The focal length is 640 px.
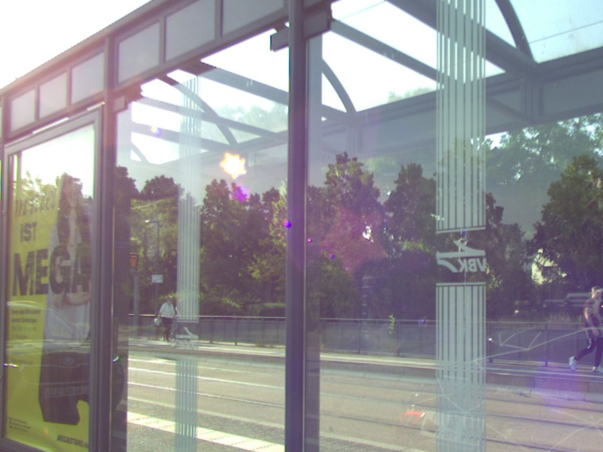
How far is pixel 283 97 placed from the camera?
2.19 m

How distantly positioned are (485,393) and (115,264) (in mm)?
9354

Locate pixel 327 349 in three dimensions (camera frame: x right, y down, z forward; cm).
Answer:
(78, 354, 1844)

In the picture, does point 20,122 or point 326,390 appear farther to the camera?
point 326,390

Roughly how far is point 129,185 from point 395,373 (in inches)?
423

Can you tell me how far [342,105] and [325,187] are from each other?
0.28 metres

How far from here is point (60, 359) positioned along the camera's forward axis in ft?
66.7

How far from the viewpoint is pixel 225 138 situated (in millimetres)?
5396

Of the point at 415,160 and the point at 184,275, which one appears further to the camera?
the point at 184,275

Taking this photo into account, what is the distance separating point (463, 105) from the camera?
1810mm

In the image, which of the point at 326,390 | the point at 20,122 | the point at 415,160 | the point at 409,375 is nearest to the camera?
the point at 415,160

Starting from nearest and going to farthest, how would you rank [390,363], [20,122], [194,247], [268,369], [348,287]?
[194,247]
[20,122]
[390,363]
[268,369]
[348,287]

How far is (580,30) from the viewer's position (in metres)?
1.53

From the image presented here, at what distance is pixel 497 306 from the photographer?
2769 centimetres

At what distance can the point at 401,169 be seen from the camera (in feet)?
6.38

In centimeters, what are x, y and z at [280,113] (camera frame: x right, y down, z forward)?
(-6, -36, 217)

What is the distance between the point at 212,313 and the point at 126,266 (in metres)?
0.72

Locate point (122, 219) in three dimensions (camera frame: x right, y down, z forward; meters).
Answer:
(-0.86, -0.02, 3.24)

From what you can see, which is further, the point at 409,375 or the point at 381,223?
the point at 409,375

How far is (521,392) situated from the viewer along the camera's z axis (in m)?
10.8

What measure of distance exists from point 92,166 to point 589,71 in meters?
2.57

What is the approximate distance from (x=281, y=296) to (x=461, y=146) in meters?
0.79

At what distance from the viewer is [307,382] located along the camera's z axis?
13.1 metres
